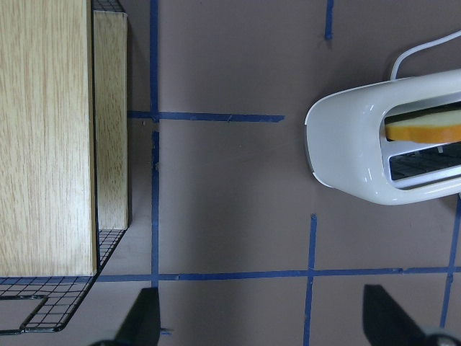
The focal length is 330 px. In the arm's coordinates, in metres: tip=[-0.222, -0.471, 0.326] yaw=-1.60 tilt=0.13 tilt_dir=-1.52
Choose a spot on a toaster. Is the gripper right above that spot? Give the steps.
Toaster: pixel (353, 158)
Spot straight below the gripper: (213, 191)
Error right in the image ≈ 0.139 m
Error up in the image ≈ 0.051 m
Image right, in the arm's axes = (cos(yaw), sin(yaw)) = (cos(-1.60), sin(-1.60)) = (-0.029, -1.000)
Image up, in the arm's axes = (-sin(yaw), cos(yaw)) = (1.000, -0.029)
Move = error right × image right + error up × image up = 0.139 × (-0.029, -1.000) + 0.051 × (1.000, -0.029) = (0.047, -0.140) m
Target = tip + move = (-0.222, -0.471) + (0.047, -0.140) = (-0.175, -0.611) m
Distance to move = √(0.047² + (-0.140)²) = 0.148 m
Lined up (within 0.02 m)? 0.148 ≥ 0.02, so no
